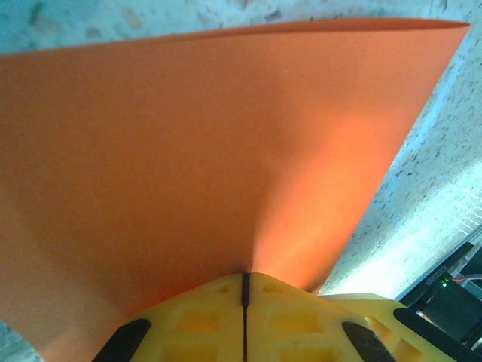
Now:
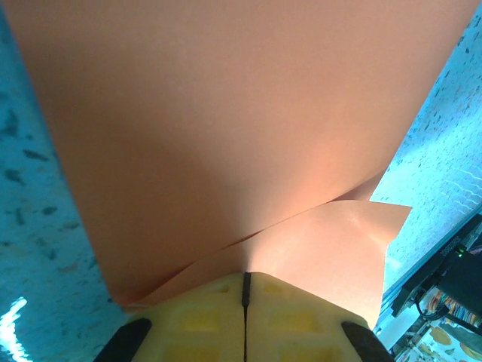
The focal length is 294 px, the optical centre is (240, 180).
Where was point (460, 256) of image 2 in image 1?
[444, 285]
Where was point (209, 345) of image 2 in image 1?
on the gripper
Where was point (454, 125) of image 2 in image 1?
[412, 211]
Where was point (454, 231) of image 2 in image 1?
[440, 261]
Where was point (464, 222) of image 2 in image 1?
[452, 252]
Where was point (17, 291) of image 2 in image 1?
out of view
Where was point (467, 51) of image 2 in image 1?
[409, 174]
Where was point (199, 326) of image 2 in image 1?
on the gripper
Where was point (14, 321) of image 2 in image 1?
out of view
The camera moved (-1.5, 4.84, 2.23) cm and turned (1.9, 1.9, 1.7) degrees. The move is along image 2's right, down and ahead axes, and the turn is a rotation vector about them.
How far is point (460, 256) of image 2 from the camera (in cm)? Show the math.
Match in image 1: (444, 285)
Lens distortion: small
Corrected for the turn = (444, 285) rotated by (-1.9, -1.9, -1.7) degrees = (435, 288)
Parallax in y = 288 - 256 = 32 px
Pixels from centre = 288 - 180 = 108 px
Depth = (focal length · move down - pixels from centre · move ahead) / parallax = (294 · 4.84 - 108 · 2.23) / 32 = (1422.96 - 240.84) / 32 = 1182.12 / 32 = 36.9 cm
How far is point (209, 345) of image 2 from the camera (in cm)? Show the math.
Match in image 1: it moves with the camera, so can't triangulate
Depth ≈ 5.6 cm
